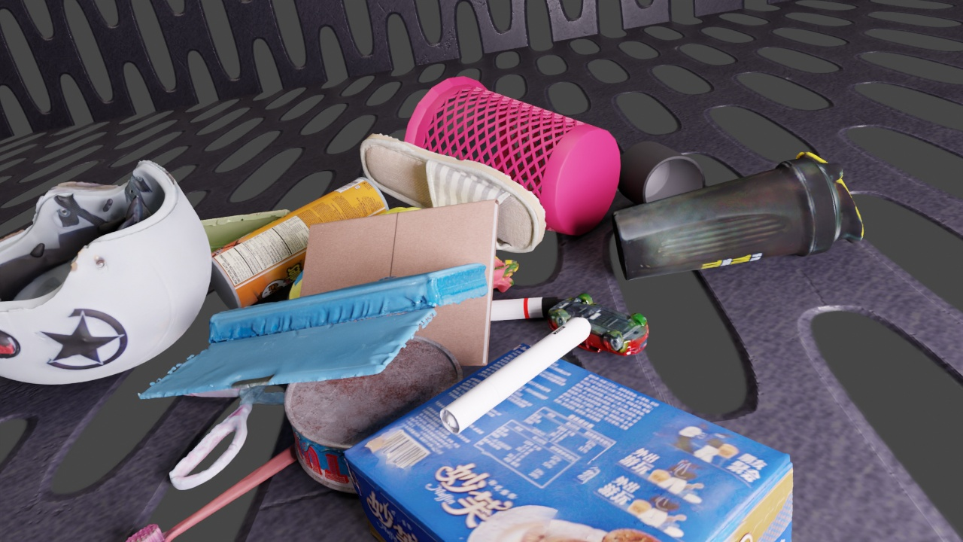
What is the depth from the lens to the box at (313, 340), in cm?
53.4
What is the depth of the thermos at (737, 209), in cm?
67.8
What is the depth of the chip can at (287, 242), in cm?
82.9
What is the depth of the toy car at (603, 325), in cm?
58.9
